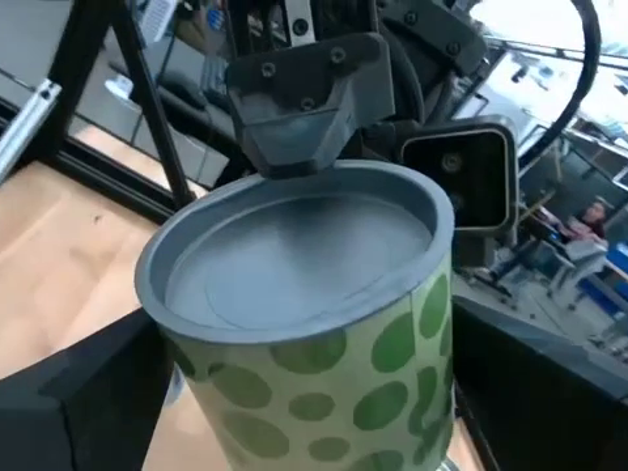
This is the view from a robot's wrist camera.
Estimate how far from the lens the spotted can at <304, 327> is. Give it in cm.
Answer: 6.6 cm
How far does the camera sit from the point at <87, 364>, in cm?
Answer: 6.5 cm
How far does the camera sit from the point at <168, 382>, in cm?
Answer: 9.6 cm
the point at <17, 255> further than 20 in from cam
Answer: no
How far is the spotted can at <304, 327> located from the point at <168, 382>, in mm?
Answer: 48 mm
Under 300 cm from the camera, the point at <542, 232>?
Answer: no
